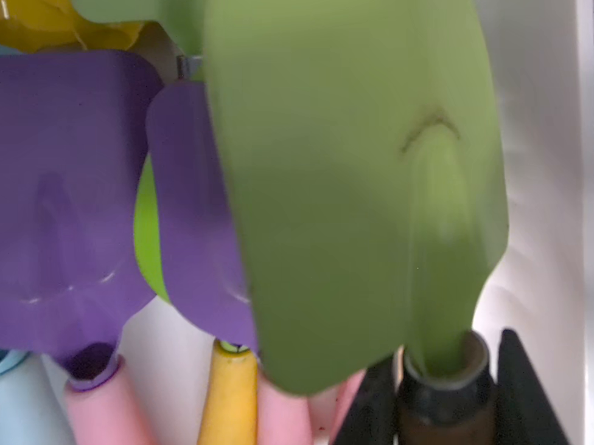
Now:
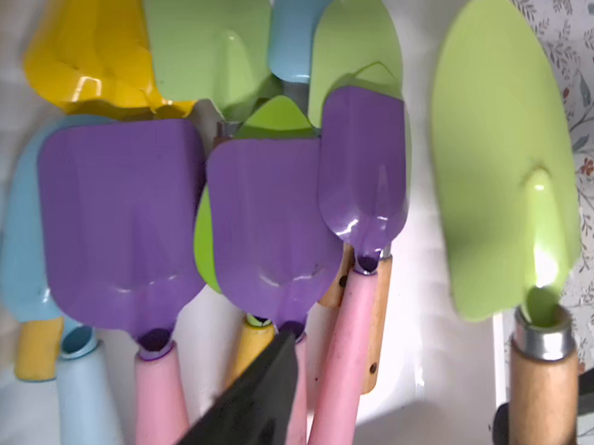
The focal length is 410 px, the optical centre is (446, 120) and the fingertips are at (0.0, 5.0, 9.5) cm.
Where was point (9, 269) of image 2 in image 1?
out of view
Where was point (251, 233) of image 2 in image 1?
[209, 221]
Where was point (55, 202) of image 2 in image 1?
out of view
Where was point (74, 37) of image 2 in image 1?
out of view
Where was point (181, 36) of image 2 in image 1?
out of view
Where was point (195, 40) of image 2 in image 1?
out of view
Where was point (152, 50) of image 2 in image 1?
out of view
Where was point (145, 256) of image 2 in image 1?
[59, 251]
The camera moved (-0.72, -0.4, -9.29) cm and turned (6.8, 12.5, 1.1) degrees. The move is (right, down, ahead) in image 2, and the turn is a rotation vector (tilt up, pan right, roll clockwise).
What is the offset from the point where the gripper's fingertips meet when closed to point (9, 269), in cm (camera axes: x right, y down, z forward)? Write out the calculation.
Match in image 1: out of view, so can't triangulate
Estimated depth ≈ 17.9 cm
Right of the camera ≈ -19.1 cm
Down from the camera ≈ 6.1 cm
From the fingertips = (right, down, depth) - fingertips = (-19.1, 6.1, 17.9) - (0.0, 5.0, 9.5) = (-19.1, 1.1, 8.4) cm
Between the fingers? no
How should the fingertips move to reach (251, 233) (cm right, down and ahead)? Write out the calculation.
Match in image 1: (209, 221)
Lens distortion: small
Corrected for the turn = (209, 221) rotated by (-6.8, -12.5, -1.1) degrees = (58, 305)
Shift in x = 58 - 251 = -193 px
Pixels from centre = 58 - 446 = -388 px
Depth = (focal length · move right - pixels from centre · move ahead) / shift = (410 · (-0.72) - (-388) · (-9.29)) / (-193) = (-295.2 - 3604.52) / (-193) = -3899.72 / (-193) = 20.2 cm
Right of the camera ≈ -9.6 cm
Down from the camera ≈ 5.2 cm
From the fingertips = (right, down, depth) - fingertips = (-9.6, 5.2, 20.2) - (0.0, 5.0, 9.5) = (-9.6, 0.2, 10.7) cm
Between the fingers? no
